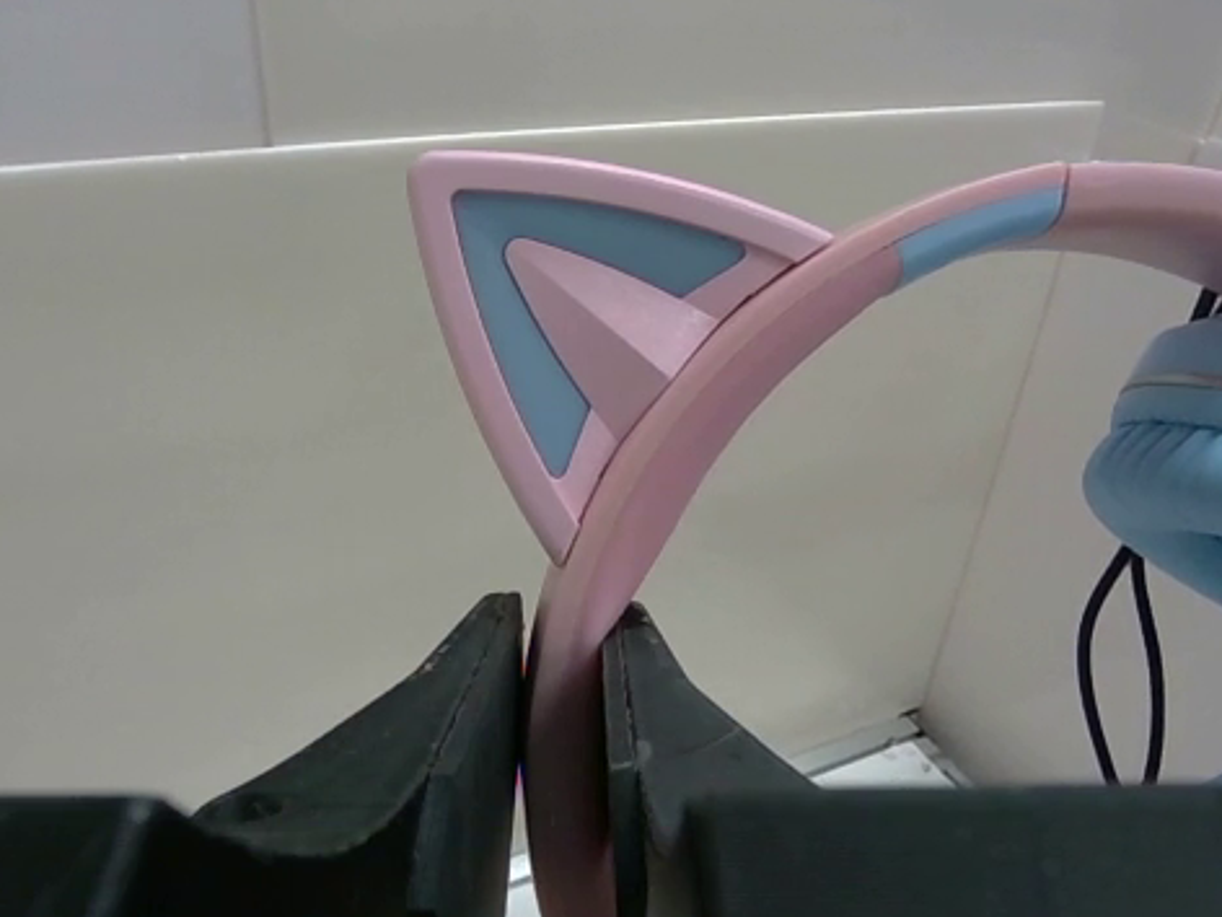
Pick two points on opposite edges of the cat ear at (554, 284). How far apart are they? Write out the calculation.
Real size ≈ 4.0 cm
Opposite edges: (414, 167), (669, 379)
Size in pixels = sqrt((669 - 414)^2 + (379 - 167)^2) = 332 px
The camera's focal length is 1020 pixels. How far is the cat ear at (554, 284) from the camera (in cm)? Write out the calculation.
Depth = focal length * real size / size in pixels = 1020 * 4.0 / 332 = 12.3 cm
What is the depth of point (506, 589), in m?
0.659
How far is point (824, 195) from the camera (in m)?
0.612
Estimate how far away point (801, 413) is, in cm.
70.1
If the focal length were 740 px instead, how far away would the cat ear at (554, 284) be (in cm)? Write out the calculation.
Depth = focal length * real size / size in pixels = 740 * 4.0 / 332 = 8.9 cm
